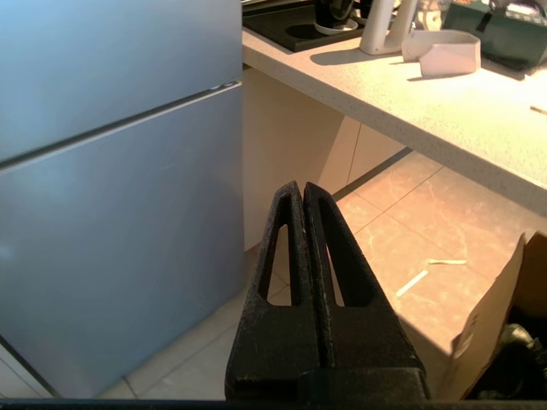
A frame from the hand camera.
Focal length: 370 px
(1) distance camera the point at (358, 225)
Solution: I'd estimate 1.572 metres.
(2) Does the camera see the point at (251, 238) from a shorter distance than the point at (469, 32)?
Solution: No
(3) Say the depth of the point at (541, 21).
Solution: Roughly 0.693 metres from the viewpoint.
(4) Kindly provide the distance between the point at (541, 21) and the point at (432, 27).
Solution: Roughly 0.202 metres.
(5) How far do you reckon the point at (472, 32) is from the point at (358, 225)?
Solution: Best guess: 0.916 metres.
(6) In this picture, how far from the camera is the point at (432, 27)?
Solution: It's about 0.806 metres away.
(7) What's the distance from my viewpoint to the point at (472, 32)?
Solution: That's 0.781 metres.
(8) Q: distance between the point at (251, 238) and the point at (469, 32)?
Solution: Around 0.836 metres.
